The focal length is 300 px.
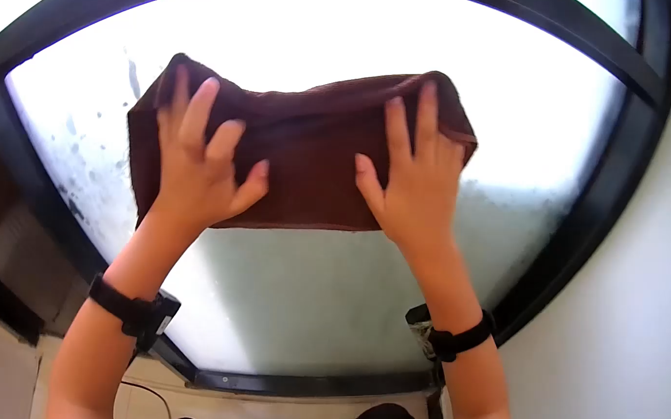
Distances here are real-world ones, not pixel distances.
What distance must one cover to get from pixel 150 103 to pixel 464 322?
1.142 ft

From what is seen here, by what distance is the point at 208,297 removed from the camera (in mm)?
591

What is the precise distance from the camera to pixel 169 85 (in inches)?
7.48

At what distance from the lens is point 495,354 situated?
26.6 centimetres

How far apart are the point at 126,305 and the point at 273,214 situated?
0.541 feet

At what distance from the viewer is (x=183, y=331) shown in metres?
0.637

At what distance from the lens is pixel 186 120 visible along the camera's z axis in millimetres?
176

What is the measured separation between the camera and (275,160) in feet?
0.832

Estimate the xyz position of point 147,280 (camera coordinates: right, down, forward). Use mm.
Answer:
(-162, 59, 216)

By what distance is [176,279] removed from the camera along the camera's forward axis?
0.590 metres

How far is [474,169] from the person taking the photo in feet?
0.946

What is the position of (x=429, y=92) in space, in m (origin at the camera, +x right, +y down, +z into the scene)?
(0.076, -0.093, 0.216)

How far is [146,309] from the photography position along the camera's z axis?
0.750ft

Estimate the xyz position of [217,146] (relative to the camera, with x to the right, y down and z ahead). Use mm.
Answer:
(-79, -46, 192)
